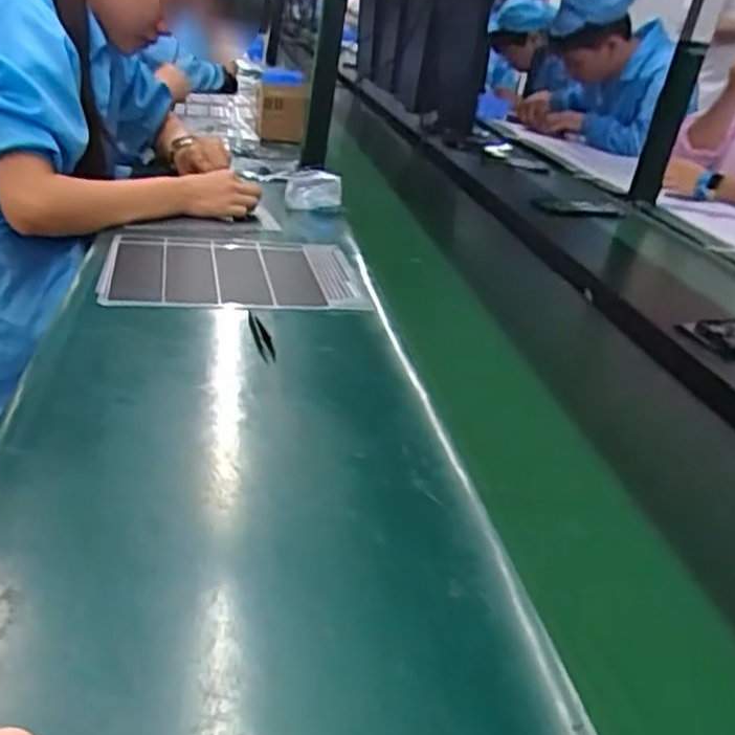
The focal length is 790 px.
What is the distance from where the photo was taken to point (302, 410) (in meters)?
0.68

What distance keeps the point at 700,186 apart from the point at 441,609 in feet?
5.75

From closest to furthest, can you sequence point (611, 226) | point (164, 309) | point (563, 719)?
1. point (563, 719)
2. point (164, 309)
3. point (611, 226)

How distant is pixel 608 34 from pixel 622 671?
7.905 ft

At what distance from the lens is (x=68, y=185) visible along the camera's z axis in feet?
3.43

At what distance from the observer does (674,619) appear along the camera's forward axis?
0.52 m

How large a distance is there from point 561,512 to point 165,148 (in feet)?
3.38

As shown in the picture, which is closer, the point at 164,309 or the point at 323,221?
the point at 164,309

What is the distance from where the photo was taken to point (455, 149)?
84.14 inches

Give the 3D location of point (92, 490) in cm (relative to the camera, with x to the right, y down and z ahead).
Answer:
(-19.2, 8.6, 52.7)

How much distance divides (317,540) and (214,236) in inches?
26.56

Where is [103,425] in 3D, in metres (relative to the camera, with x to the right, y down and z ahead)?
(-0.209, 0.046, 0.602)

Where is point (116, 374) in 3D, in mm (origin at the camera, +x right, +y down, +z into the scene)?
(-228, 6, 696)

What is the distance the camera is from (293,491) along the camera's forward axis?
0.56m

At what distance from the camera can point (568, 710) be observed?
0.40 m

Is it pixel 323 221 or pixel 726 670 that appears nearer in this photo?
pixel 726 670

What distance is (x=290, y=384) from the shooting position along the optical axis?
719 mm

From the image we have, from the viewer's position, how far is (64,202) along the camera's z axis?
3.478 ft

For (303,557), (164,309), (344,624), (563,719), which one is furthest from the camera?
(164,309)

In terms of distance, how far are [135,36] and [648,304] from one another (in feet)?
3.14

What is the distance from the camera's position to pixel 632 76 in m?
2.63

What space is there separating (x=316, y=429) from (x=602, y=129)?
227.5 cm

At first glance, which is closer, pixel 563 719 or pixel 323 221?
pixel 563 719
